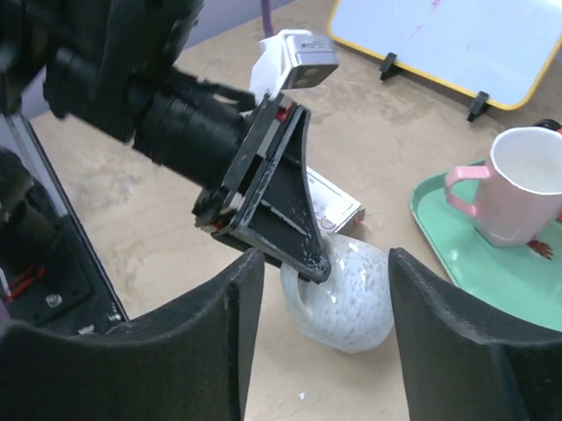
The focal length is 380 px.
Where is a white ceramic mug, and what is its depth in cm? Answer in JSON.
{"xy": [340, 308], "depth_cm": 28.4}
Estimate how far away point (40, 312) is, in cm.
39.3
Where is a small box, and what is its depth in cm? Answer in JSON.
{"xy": [340, 210], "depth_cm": 41.6}
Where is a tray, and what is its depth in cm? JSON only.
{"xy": [550, 280], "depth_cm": 39.2}
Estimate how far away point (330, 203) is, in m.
0.42
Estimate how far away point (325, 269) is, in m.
0.28
